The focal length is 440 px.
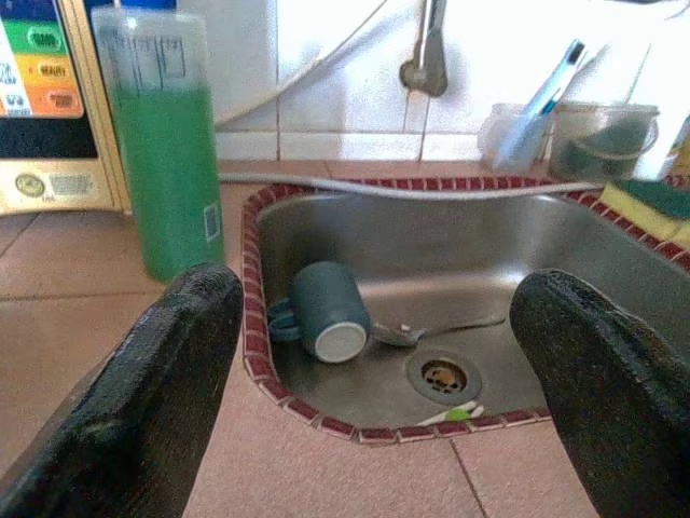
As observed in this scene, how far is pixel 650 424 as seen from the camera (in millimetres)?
61

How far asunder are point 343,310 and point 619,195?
33.4 cm

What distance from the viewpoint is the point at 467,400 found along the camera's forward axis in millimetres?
457

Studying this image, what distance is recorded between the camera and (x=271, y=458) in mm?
204

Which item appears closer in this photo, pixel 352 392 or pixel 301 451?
pixel 301 451

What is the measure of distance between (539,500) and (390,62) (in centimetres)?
46.5

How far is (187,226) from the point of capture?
287 millimetres

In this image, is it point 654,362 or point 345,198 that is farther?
point 345,198

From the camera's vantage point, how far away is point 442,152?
58.9 cm

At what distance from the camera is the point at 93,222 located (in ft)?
1.204

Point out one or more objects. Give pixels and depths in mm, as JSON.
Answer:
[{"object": "drain", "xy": [442, 376], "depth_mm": 483}, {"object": "spoon", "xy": [400, 338], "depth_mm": 507}]

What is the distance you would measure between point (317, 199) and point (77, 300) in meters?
0.261

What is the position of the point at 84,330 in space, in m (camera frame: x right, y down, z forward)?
(-0.162, 0.045, 0.265)

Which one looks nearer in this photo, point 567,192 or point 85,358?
point 85,358

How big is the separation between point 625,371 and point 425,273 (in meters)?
0.515

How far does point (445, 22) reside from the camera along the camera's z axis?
50.3 cm

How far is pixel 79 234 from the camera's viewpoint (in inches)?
13.82

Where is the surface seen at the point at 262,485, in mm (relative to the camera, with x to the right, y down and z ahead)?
(-39, 102, 193)
